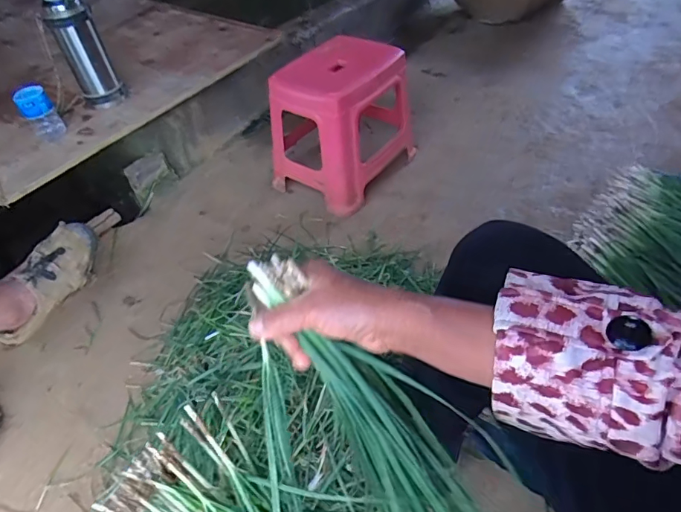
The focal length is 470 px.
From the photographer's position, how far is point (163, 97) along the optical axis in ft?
4.13

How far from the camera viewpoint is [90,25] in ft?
3.72

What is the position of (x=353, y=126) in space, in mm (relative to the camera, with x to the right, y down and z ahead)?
(32, -318, 1155)

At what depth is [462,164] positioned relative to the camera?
134.4cm

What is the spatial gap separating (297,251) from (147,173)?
0.51m

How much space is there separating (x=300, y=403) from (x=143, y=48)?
1269 millimetres

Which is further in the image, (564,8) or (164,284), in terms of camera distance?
(564,8)

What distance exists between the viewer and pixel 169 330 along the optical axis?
1.00 meters

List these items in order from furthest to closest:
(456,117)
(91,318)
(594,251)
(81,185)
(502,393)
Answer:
(81,185), (456,117), (91,318), (594,251), (502,393)

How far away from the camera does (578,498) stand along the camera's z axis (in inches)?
16.09

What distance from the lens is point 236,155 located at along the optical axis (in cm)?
155.5

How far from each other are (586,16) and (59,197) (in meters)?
2.38

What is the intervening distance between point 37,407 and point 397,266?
0.77 meters

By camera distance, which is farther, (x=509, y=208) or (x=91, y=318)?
(x=509, y=208)

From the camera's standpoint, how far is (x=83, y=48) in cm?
113.0

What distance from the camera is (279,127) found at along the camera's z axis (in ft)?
4.04

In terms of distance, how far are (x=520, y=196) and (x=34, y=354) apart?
47.34 inches

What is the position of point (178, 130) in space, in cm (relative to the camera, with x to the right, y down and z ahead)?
(-47.9, -36.9, 139.0)

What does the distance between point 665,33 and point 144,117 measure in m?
2.03

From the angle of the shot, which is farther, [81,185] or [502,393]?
[81,185]

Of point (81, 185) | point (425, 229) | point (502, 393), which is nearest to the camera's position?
point (502, 393)

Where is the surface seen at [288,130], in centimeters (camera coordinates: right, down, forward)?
(-14.1, -34.2, 128.8)

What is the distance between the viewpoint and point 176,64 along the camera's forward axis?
4.523ft
